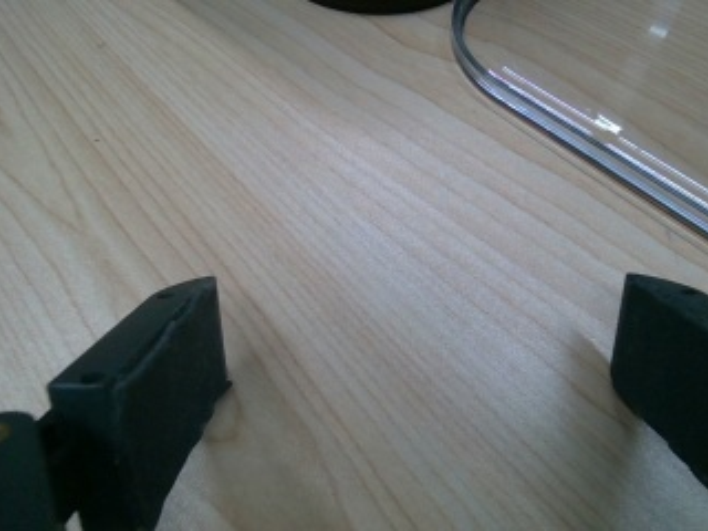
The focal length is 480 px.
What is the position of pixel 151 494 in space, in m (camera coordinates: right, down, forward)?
(-0.026, 0.030, 0.064)

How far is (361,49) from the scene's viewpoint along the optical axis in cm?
15.0

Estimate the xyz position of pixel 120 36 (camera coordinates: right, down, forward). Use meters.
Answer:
(-0.075, -0.074, 0.157)

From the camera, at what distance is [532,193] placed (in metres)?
0.12

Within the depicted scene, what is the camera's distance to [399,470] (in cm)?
9.2

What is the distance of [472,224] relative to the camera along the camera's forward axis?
0.385 ft

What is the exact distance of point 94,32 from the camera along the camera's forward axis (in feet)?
0.52

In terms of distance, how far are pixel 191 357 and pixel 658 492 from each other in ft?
0.29

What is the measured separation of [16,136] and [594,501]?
169 mm

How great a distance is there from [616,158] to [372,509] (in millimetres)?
106

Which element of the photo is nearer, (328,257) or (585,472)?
(585,472)

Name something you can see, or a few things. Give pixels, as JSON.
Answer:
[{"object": "clear plastic lid", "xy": [660, 189]}]

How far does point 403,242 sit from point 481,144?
38mm

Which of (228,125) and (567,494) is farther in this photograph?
(228,125)

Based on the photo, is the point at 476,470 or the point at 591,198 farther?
the point at 591,198

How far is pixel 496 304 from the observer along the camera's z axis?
10.7 cm

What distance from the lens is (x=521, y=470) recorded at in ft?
0.30

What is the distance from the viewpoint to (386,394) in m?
0.10
